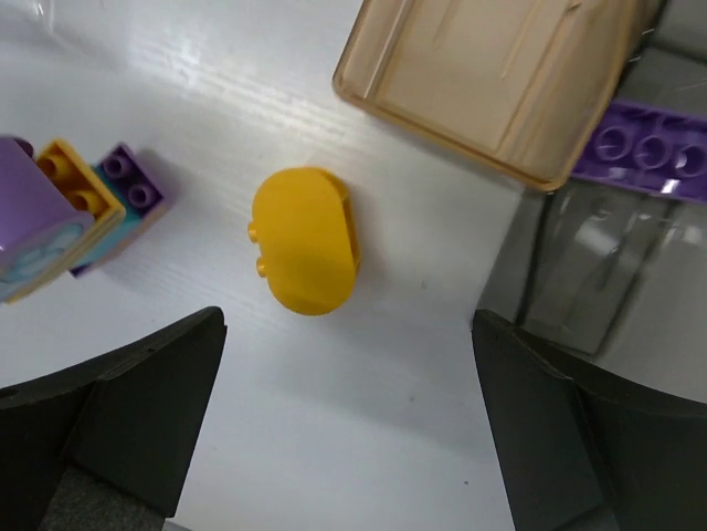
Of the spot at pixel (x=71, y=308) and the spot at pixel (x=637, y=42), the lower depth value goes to the spot at pixel (x=637, y=42).
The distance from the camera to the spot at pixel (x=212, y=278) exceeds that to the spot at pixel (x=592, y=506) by 0.146 m.
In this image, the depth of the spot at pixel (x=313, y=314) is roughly 0.188 m.
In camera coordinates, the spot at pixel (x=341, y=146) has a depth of 0.201 m.
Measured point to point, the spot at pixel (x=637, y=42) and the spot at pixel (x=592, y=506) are 0.190 m apart.
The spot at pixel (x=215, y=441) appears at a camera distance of 0.241 m.
